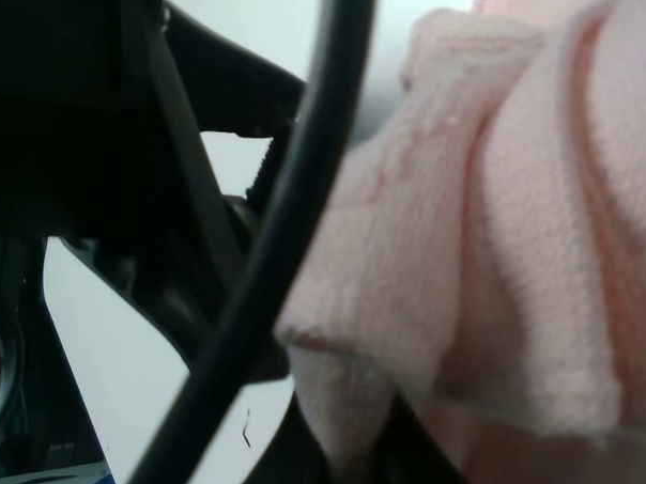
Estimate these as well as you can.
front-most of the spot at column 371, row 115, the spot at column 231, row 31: the spot at column 371, row 115
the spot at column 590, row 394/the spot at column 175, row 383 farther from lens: the spot at column 175, row 383
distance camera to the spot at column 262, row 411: 11.3 inches
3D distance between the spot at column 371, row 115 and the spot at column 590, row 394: 5.8 inches
